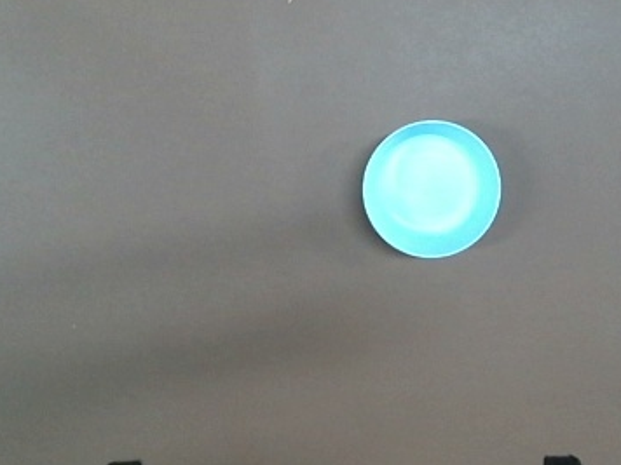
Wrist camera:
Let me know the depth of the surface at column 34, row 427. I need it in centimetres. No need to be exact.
That's 70 cm.
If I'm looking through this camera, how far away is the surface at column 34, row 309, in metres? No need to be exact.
0.69 m from the camera.
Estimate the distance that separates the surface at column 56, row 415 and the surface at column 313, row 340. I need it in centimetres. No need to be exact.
~27 cm
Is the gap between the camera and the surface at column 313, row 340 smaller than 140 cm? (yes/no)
Yes.
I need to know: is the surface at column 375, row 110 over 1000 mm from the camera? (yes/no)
No.
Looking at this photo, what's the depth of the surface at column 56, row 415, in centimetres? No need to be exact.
It's roughly 70 cm from the lens.
